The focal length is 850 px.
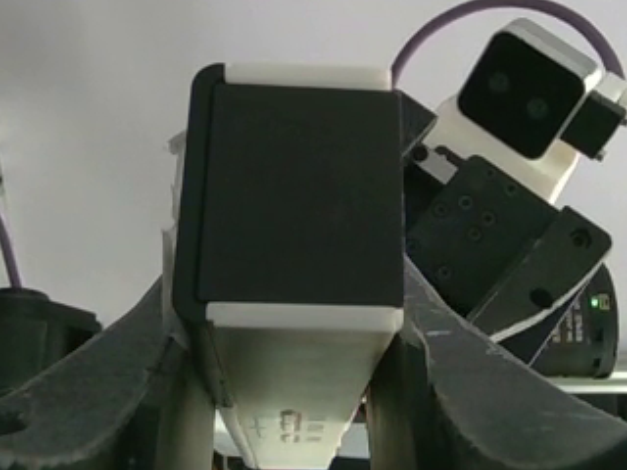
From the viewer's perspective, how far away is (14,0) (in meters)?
0.700

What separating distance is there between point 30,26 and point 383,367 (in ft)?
2.267

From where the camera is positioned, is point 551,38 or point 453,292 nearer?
point 453,292

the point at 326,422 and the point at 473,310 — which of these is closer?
the point at 326,422

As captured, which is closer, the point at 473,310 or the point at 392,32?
the point at 473,310

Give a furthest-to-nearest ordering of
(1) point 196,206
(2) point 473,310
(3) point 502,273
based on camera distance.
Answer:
1. (3) point 502,273
2. (2) point 473,310
3. (1) point 196,206

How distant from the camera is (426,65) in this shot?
0.742 m

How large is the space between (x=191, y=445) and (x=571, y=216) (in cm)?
23.3

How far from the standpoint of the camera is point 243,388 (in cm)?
10.9

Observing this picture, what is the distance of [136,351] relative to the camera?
93 millimetres

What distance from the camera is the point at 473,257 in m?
0.307

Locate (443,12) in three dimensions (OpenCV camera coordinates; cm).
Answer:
(11.1, -19.0, 70.5)

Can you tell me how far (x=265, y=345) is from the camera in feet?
0.294

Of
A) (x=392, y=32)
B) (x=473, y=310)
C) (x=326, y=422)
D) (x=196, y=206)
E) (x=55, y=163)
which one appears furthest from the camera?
(x=55, y=163)

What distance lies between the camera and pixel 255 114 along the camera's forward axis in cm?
8.8

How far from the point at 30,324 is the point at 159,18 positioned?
329mm

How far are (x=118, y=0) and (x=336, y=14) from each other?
18.8 cm

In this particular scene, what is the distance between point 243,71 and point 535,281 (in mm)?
215

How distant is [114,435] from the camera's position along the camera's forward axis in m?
0.066

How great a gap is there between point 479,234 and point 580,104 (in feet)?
0.213

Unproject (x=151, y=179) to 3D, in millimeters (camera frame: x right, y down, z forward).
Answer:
(-153, -54, 799)

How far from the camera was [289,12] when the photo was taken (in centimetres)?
71.7

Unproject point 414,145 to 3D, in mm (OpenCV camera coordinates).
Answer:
(37, -33, 312)
